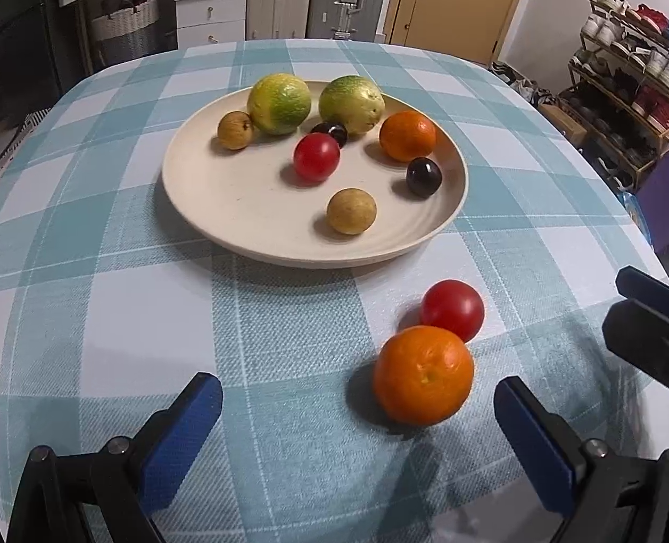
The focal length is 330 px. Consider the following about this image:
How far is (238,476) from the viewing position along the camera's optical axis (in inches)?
4.33

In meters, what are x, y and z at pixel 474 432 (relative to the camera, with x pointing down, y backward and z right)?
(0.075, -0.129, 0.064)

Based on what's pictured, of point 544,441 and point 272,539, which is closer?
point 544,441

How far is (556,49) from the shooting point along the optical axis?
1.370 m

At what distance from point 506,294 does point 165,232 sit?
207mm

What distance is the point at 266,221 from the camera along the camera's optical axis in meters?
0.183

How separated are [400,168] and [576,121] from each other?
1.644 m

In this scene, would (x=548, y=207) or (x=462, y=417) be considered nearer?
(x=462, y=417)

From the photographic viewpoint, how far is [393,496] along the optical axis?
0.110 meters

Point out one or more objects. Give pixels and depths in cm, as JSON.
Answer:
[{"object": "teal-and-white plaid cloth", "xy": [101, 321], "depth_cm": 13.9}]

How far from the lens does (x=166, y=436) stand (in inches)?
2.81

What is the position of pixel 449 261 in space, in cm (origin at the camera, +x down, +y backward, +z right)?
(-0.6, -18.5, 6.8)

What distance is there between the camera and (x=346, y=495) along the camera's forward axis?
110 mm

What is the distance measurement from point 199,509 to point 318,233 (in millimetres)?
152

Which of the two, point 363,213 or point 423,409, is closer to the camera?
point 423,409

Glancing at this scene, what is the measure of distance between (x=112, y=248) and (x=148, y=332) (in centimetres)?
6.7

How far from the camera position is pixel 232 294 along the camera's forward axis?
0.158 metres

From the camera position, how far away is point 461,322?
134 mm
